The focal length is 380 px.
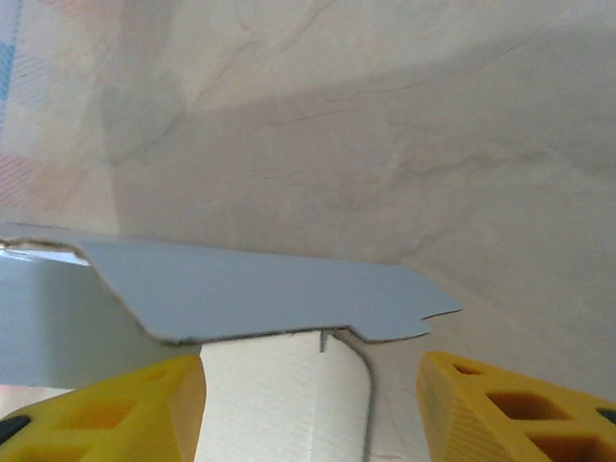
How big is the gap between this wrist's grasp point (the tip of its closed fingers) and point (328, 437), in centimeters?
10.5

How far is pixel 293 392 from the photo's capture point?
0.192 metres

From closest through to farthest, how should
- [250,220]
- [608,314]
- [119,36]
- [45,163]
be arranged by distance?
[608,314], [250,220], [119,36], [45,163]

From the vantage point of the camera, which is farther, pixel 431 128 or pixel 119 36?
pixel 119 36

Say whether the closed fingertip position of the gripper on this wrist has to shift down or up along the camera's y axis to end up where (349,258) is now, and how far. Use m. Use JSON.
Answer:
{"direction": "up", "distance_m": 0.023}

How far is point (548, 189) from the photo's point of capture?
13.4 cm

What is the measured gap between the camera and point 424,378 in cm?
8.6

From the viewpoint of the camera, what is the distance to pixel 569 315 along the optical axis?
127mm

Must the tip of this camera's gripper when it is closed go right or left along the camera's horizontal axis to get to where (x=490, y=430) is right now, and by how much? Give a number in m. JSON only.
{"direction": "right", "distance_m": 0.027}

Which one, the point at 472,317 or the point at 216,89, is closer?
the point at 472,317

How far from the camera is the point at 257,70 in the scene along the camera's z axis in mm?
233

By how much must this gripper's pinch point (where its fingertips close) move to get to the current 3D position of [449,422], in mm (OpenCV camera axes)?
(27, 2, -20)

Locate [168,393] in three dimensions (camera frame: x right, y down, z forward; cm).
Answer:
(-2.6, 3.1, 7.3)

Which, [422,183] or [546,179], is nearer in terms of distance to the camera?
[546,179]

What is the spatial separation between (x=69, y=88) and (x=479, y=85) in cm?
43.1

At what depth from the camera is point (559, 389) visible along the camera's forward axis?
7.0cm

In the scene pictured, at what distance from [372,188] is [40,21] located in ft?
1.832

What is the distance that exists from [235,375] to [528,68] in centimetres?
20.6

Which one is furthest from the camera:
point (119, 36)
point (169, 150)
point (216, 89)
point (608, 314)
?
point (119, 36)

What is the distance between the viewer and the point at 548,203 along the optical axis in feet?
0.439

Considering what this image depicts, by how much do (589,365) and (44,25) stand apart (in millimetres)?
643

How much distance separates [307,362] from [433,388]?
4.54 inches

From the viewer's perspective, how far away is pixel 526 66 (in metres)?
0.142

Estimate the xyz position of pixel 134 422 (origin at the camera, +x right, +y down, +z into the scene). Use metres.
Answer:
(-0.028, 0.031, 0.062)

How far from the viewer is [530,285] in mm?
135

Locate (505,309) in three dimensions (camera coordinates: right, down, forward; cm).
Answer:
(7.5, 2.8, 13.9)

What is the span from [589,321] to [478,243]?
0.043 meters
